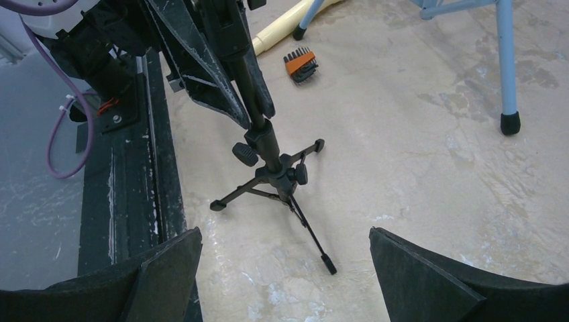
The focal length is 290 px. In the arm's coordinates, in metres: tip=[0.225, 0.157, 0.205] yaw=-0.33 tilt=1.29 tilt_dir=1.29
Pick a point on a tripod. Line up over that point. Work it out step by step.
Tripod: at (272, 168)
Where the gripper would land: (322, 292)
Gap right in the picture ~ -0.029 m
Gap up in the picture ~ 0.094 m
Picture right, in the arm's axes = (cos(yaw), sin(yaw)) = (cos(-0.33), sin(-0.33)) = (0.946, -0.324)
Picture up, in the arm's axes = (-sin(yaw), cos(yaw)) = (0.324, 0.946)
Move = gap right * picture right + gap up * picture up = -0.029 * (0.946, -0.324) + 0.094 * (0.324, 0.946) = (0.003, 0.098) m
Goal = tip + move = (0.225, 0.157) + (0.003, 0.098) = (0.228, 0.255) m
Length of the move = sqrt(0.003**2 + 0.098**2) = 0.098 m
Lined up already (within 0.02 m)? 0.098 >= 0.02, so no
